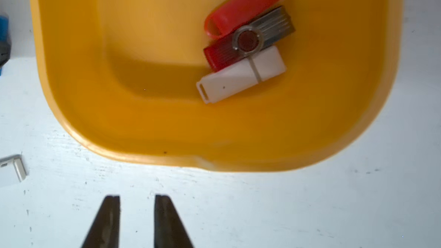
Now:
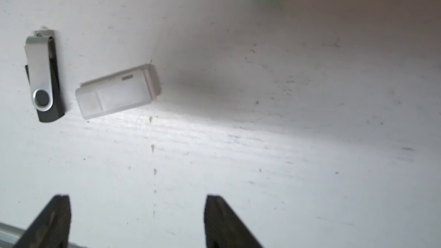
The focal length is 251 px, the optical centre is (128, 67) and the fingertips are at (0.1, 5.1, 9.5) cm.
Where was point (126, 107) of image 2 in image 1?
[6, 185]
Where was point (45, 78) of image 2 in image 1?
out of view
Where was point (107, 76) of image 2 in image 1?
out of view
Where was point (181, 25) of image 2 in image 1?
[36, 131]
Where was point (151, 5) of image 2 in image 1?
[18, 117]
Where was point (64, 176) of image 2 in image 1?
out of view
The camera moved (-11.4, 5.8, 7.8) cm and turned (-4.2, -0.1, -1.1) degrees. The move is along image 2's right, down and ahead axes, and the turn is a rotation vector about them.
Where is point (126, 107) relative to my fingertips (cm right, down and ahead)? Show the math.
In image 1: (6, 185)
Lens distortion: small
With the camera's turn undone = (6, 185) rotated by (4.2, 0.1, 1.1) degrees = (8, 161)
Disparity in x = 8 - 126 = -118 px
Pixels from centre = 8 - 128 = -120 px
Depth = (focal length * move right - pixels from centre * move ahead) / disparity = (251 * (-11.4) - (-120) * 7.8) / (-118) = (-2861.4 - (-936)) / (-118) = -1925.4 / (-118) = 16.3 cm
Right of the camera: about -0.1 cm
Down from the camera: about 2.4 cm
Offset = (right, down, depth) - fingertips = (-0.1, 2.4, 16.3) - (0.1, 5.1, 9.5) = (-0.2, -2.7, 6.8) cm
Between the fingers? no
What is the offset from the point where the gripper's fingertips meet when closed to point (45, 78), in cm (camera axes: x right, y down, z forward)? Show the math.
In image 1: out of view, so can't triangulate
Depth by eye: about 16.7 cm
Right of the camera = (x - centre x) * depth / focal length = (45 - 128) * 16.7 / 251 = -5.5 cm
Down from the camera = (y - centre y) * depth / focal length = (78 - 67) * 16.7 / 251 = 0.7 cm
Offset = (right, down, depth) - fingertips = (-5.5, 0.7, 16.7) - (0.1, 5.1, 9.5) = (-5.6, -4.4, 7.2) cm
Between the fingers? no
